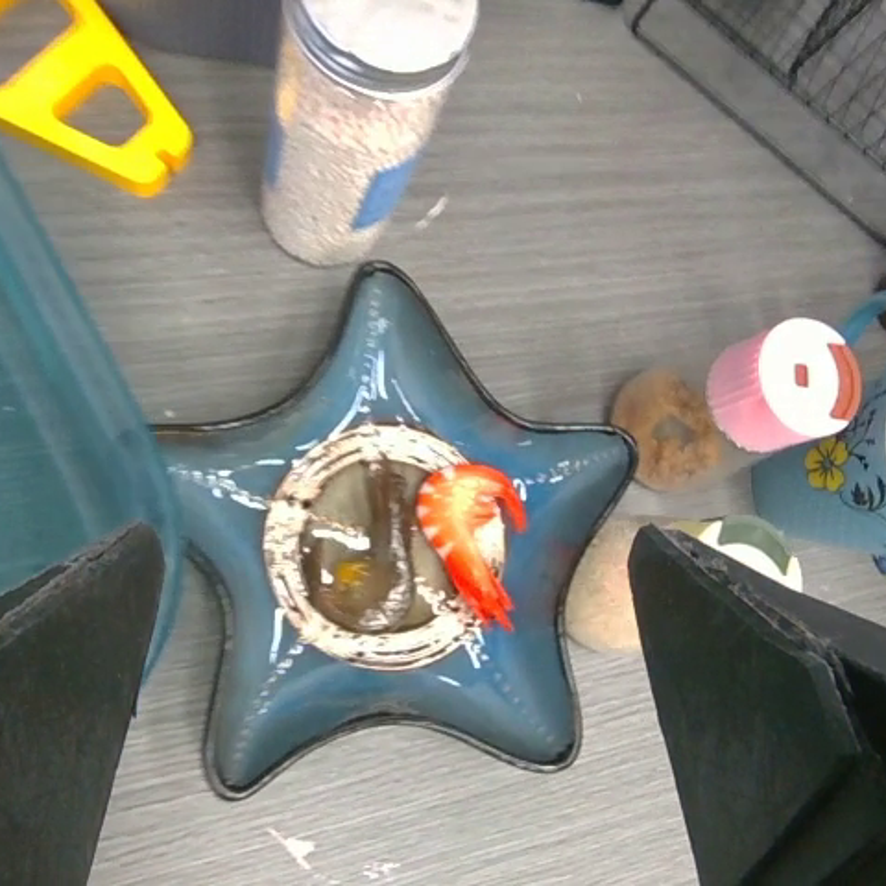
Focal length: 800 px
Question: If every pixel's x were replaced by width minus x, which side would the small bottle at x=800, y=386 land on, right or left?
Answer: left

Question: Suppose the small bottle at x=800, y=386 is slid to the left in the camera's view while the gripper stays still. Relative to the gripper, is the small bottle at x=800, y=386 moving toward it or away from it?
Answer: toward it

